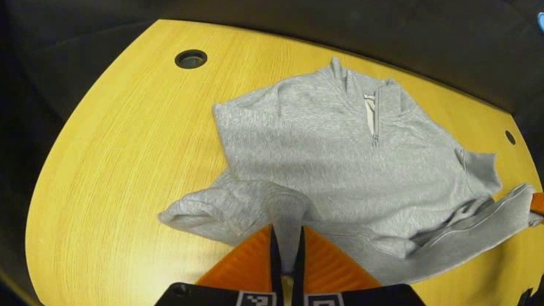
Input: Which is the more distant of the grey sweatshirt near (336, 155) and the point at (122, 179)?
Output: The grey sweatshirt near (336, 155)
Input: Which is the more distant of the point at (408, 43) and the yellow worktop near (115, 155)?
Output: The point at (408, 43)
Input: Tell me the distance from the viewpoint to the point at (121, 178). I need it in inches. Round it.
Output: 9in
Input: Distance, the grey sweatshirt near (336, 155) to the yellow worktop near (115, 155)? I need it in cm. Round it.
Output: 27cm
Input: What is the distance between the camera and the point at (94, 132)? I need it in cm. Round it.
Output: 25cm
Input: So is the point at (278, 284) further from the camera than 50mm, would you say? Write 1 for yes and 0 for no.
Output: 1
